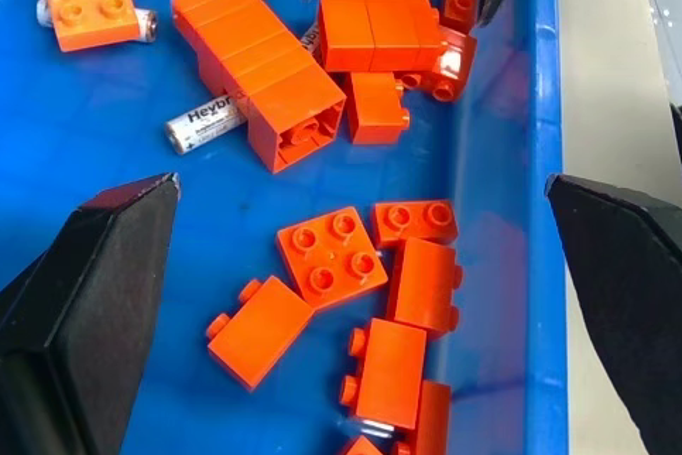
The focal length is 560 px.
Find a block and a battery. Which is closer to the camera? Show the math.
Block: at (329, 256), depth ≈ 18.4 cm
Battery: at (147, 21), depth ≈ 21.7 cm
Depths: 18.4 < 21.7
Closer to the camera: block
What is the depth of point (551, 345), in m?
0.134
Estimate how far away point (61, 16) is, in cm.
19.9
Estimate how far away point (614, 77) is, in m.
0.268
